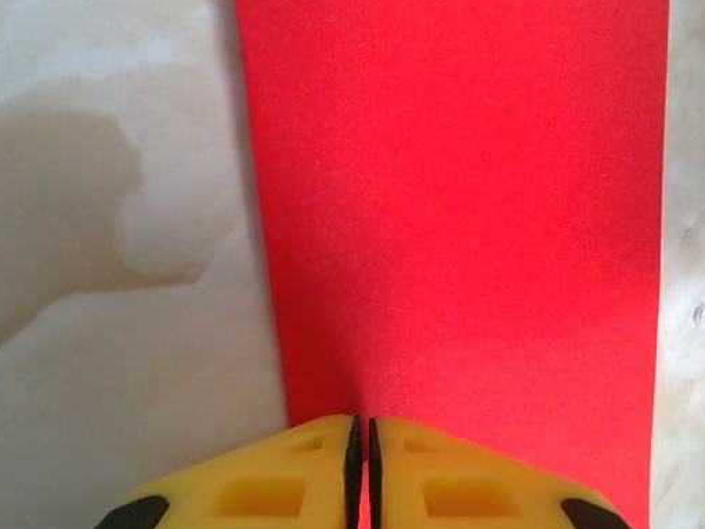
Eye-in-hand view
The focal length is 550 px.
Operator: Please determine how far apart pixel (476, 484) and pixel (378, 416) are. (in inches)
Robot: around 1.2 in
Operator: Please determine how far apart pixel (467, 149) and pixel (270, 457) are. (in inches)
Robot: around 2.4 in
Operator: Please determine how far apart pixel (371, 107) and pixel (698, 366) are. (in inches)
Robot: around 5.0 in
Operator: What is the distance between the camera and pixel (476, 484)? (in inches)
Robot: around 2.8 in
Operator: pixel (467, 149) vs pixel (270, 457), which is further away
Robot: pixel (467, 149)
Operator: As seen in the photo, which lies farther from the camera: pixel (371, 107) or pixel (698, 366)?
Robot: pixel (698, 366)
Operator: Depth estimate for pixel (490, 184), please. (in inches)
Robot: around 3.9 in
Operator: How far is pixel (378, 416) from where the picture was taken? (in inches)
Robot: around 3.9 in
